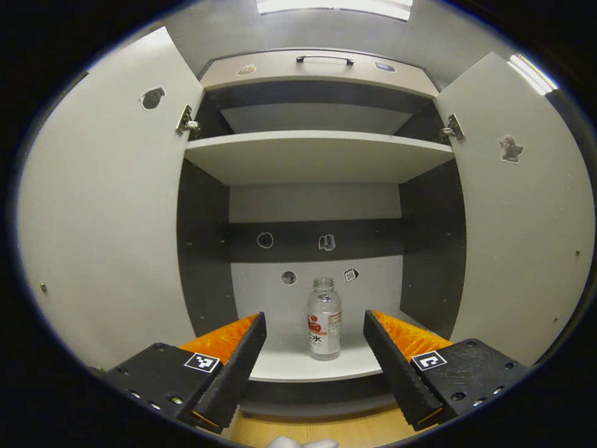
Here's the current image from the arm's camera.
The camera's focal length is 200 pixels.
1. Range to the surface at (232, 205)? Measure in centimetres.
50.3 centimetres
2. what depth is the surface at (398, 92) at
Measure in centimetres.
27.9 centimetres
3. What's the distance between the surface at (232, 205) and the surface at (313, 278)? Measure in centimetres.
30.2 centimetres
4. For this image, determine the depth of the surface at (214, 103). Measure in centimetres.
31.7 centimetres
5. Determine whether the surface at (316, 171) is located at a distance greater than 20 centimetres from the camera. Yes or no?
yes
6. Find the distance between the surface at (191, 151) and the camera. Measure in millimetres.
265 millimetres
